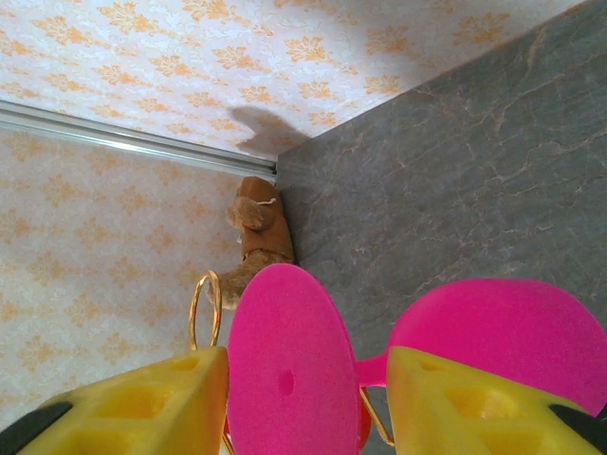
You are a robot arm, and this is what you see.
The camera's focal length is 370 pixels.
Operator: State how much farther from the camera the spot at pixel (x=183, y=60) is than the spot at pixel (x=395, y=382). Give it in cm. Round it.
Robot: 39cm
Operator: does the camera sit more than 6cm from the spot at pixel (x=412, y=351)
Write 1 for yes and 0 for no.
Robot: 1
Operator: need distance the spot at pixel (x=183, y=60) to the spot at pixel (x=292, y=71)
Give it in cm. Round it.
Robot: 14cm
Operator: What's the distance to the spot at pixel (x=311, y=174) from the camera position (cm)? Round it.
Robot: 70cm
